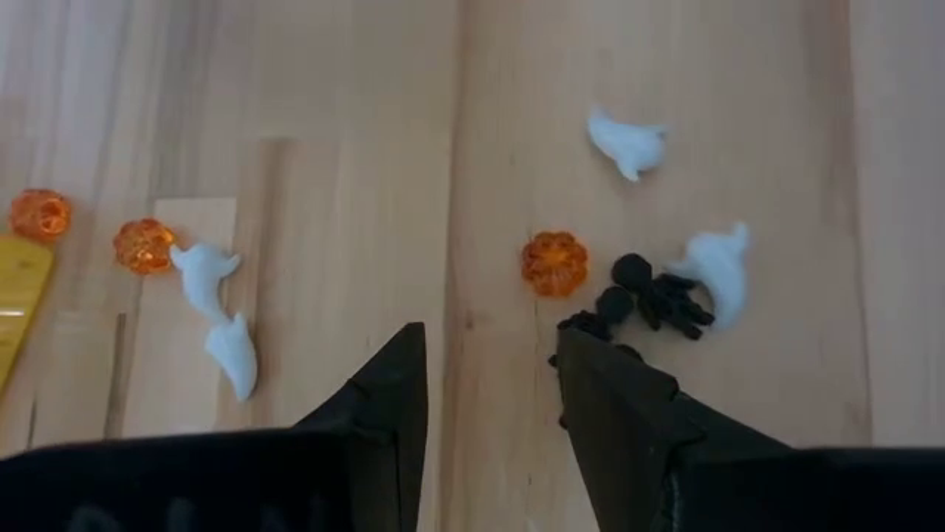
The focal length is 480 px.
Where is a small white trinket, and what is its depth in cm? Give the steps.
Location: (713, 266)
Edges: (697, 235), (746, 297)
Apparent span = sqrt((746 - 697)^2 + (297 - 235)^2) = 79 px
Actual span: about 2.5 cm
Distance from the camera = focal length * actual span / apparent span = 480 * 2.5 / 79 = 15.2 cm
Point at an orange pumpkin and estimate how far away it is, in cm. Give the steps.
Location: (552, 253)
Edges: (521, 264), (585, 264)
Apparent span = 585 - 521 = 64 px
Actual span: about 2.2 cm
Distance from the camera = focal length * actual span / apparent span = 480 * 2.2 / 64 = 16.5 cm
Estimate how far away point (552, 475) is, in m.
0.162
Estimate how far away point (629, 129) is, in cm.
16.2
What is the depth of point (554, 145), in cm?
17.7
